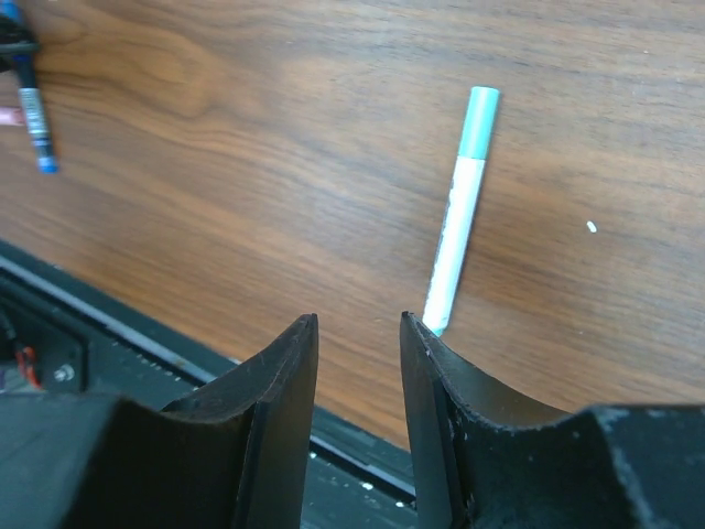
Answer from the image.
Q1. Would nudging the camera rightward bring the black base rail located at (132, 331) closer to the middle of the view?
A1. no

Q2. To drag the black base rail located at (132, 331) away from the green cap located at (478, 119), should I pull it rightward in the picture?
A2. no

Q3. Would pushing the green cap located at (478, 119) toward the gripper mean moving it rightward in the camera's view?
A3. no

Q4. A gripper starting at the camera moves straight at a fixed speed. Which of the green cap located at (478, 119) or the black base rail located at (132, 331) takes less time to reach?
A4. the green cap

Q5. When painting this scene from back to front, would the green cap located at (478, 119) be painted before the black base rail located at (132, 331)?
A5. no

